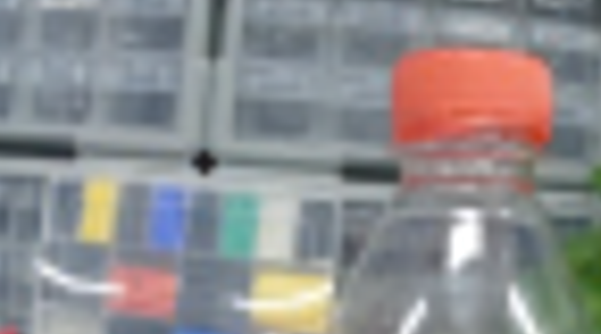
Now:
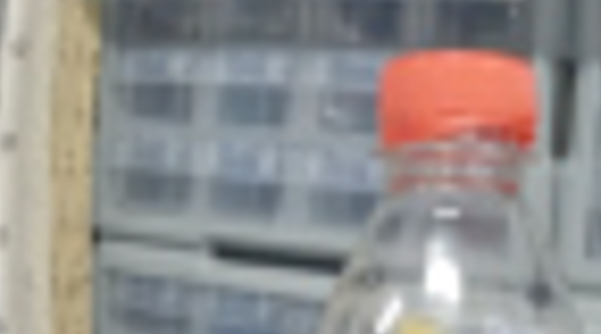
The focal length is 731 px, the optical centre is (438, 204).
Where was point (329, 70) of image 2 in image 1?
out of view
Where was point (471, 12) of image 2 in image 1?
out of view
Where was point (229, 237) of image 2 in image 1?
out of view
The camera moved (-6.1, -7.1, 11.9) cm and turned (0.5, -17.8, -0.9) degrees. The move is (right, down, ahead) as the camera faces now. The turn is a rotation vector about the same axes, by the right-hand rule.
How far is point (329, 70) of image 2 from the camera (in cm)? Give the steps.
Same point in image 1: out of view, so can't triangulate
Depth by eye ≈ 39.5 cm
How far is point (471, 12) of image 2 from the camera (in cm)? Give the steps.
Same point in image 1: out of view, so can't triangulate
Depth by eye ≈ 37.6 cm
